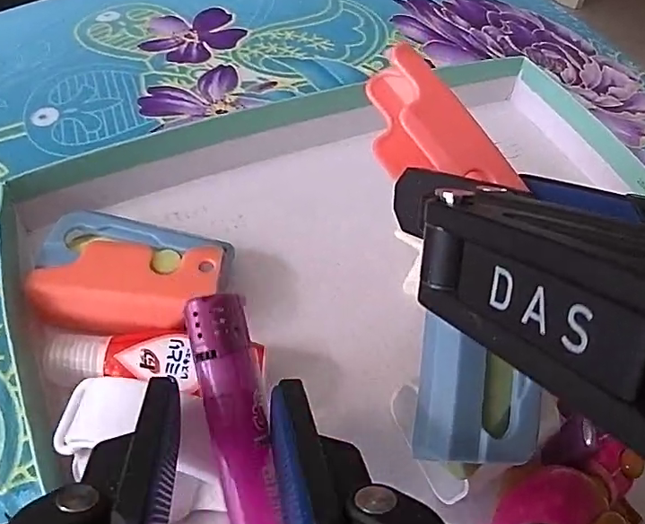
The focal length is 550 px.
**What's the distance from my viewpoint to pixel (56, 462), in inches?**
It's roughly 5.6 in from the lens.

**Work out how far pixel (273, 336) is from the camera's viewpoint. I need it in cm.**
About 20.0 cm from the camera.

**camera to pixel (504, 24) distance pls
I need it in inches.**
Approximately 15.1 in.

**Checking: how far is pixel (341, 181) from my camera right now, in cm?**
The camera is 25.3 cm from pixel (341, 181).

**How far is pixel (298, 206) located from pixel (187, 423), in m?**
The distance is about 0.130 m.

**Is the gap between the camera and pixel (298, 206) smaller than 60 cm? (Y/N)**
Y

